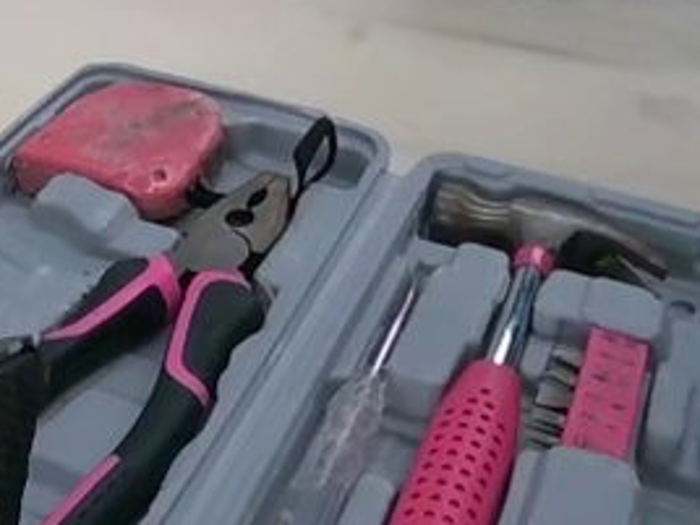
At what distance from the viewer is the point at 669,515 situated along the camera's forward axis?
245 mm

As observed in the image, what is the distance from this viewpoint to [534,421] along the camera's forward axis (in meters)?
0.26

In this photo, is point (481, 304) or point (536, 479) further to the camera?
point (481, 304)

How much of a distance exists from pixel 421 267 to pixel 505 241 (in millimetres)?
30

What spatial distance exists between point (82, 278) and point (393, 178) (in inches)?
4.16

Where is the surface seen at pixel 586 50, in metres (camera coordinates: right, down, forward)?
(0.103, -0.092, 0.454)

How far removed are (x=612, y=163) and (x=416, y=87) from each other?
8.6 centimetres

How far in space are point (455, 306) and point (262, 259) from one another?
0.06 metres

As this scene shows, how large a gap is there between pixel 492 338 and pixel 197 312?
0.266 feet

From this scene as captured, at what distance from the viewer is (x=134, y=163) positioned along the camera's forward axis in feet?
1.06

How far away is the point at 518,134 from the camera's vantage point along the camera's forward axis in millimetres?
398

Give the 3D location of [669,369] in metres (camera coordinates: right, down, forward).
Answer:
(0.085, 0.029, 0.275)

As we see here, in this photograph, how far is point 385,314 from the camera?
0.29 metres

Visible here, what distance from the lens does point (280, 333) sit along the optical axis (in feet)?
0.90

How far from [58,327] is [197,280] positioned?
3.9 centimetres

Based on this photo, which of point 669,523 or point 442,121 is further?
point 442,121

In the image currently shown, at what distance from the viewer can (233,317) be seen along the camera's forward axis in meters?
0.27

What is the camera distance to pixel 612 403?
0.856ft

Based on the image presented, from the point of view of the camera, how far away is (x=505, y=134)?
39.7 centimetres

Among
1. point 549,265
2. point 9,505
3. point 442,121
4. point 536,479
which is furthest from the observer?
point 442,121

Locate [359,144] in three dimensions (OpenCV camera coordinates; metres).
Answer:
(0.003, -0.039, 0.349)

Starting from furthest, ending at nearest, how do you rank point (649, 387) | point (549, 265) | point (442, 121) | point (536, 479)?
1. point (442, 121)
2. point (549, 265)
3. point (649, 387)
4. point (536, 479)
